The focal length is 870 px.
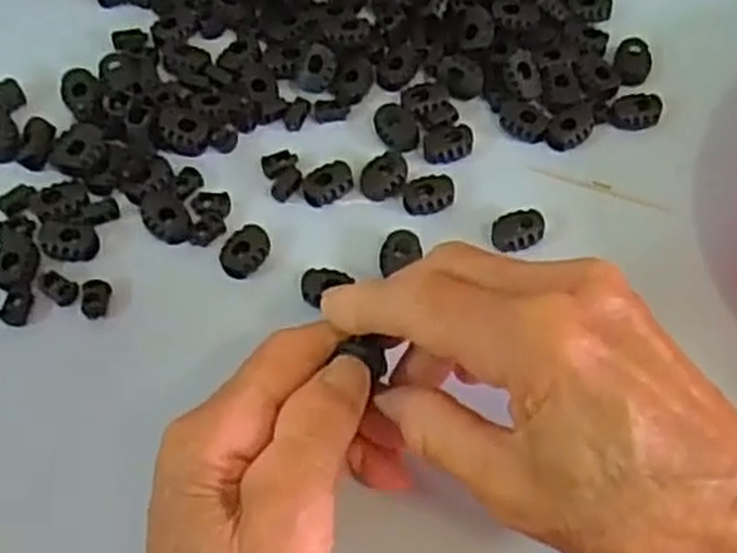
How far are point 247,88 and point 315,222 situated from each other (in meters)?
0.07

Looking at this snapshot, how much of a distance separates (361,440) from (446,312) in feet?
0.28

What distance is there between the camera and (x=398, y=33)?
399mm

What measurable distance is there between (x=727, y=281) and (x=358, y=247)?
0.15 meters

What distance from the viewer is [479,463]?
0.786ft

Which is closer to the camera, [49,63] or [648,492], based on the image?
[648,492]

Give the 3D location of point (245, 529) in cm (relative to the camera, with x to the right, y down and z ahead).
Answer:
(-3.4, 7.0, 24.2)

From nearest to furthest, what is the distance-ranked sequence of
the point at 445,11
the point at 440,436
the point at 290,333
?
the point at 440,436, the point at 290,333, the point at 445,11

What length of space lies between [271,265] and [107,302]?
0.209 ft

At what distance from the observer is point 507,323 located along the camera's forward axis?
0.22m

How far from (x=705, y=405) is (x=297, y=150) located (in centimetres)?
21.2

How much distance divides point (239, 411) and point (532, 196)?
164 millimetres

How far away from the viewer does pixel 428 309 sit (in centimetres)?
23.9

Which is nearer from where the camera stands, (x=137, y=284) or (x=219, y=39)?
(x=137, y=284)

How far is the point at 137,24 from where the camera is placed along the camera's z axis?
1.344 ft

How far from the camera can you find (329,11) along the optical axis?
0.41m

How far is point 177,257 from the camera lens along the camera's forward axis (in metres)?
0.35

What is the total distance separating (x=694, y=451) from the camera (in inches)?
8.36

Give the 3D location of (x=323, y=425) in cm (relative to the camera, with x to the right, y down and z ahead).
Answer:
(-1.3, 4.4, 25.9)

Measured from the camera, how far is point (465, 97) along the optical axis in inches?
15.33

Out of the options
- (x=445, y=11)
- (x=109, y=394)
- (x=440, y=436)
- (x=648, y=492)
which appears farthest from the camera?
(x=445, y=11)

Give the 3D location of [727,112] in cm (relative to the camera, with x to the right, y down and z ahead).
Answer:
(16.1, -7.4, 38.1)

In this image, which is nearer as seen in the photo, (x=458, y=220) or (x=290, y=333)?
(x=290, y=333)
